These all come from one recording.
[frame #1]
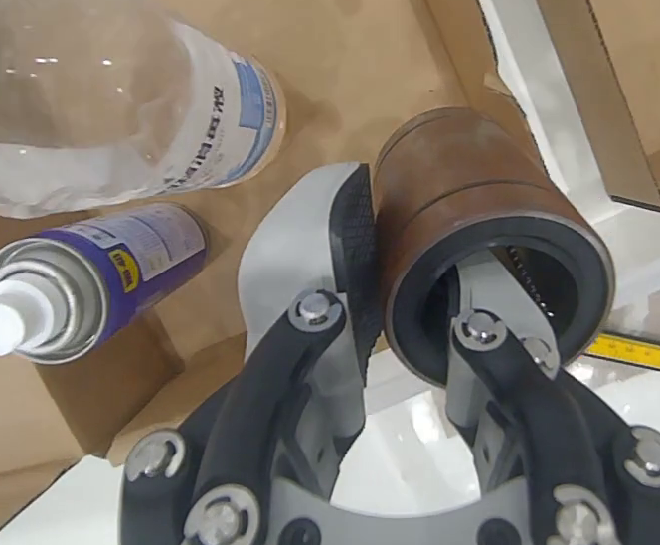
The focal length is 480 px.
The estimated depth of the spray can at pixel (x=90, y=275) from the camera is 17 centimeters.
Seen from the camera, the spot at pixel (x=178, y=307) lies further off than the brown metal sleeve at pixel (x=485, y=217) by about 17 centimeters.
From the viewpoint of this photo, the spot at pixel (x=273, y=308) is 11 centimeters away.
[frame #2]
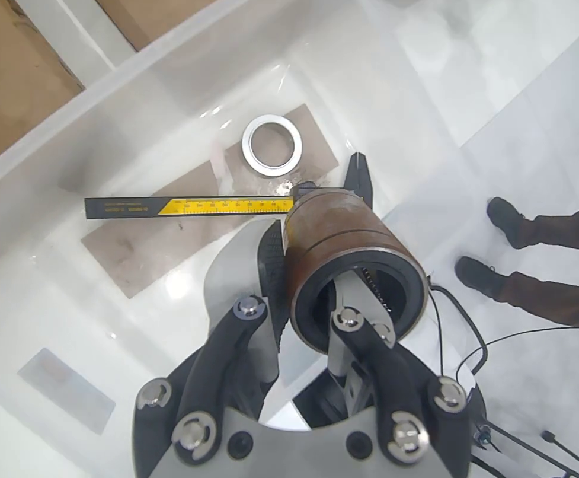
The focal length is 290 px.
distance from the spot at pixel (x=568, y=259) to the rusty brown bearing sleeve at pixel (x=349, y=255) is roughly 180 centimeters
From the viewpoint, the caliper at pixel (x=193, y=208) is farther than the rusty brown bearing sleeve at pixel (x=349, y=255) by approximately 12 centimeters.
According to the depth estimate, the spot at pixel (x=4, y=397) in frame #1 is 22 centimeters from the camera.
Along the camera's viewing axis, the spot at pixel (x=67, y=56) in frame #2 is 21 centimeters out.
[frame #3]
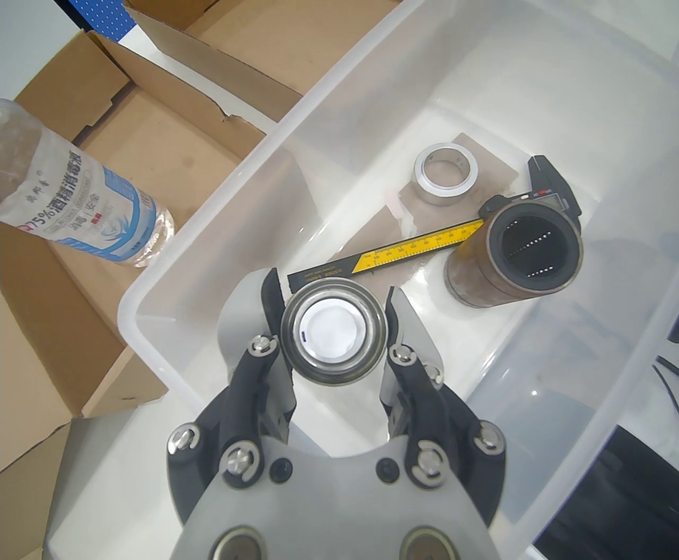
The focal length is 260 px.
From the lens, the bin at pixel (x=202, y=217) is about 12 centimeters away.
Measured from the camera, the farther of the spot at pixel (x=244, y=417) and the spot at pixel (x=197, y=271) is the spot at pixel (x=197, y=271).
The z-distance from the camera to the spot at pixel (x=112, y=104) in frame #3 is 28 centimeters.
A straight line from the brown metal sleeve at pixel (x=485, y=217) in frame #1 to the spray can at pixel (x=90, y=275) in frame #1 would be 13 centimeters long.
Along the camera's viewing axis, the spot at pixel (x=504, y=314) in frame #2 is 121 centimeters out.
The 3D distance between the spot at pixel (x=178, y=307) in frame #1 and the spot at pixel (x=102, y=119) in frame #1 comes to 17 centimeters.
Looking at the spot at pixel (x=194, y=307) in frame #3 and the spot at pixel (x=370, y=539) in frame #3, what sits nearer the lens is the spot at pixel (x=370, y=539) in frame #3.
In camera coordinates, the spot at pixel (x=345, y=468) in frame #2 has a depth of 5 centimeters.
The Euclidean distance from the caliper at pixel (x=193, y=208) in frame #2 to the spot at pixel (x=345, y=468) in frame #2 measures 21 centimeters.
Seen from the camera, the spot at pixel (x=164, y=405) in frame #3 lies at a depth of 21 centimeters.
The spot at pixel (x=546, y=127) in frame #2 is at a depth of 124 centimeters.
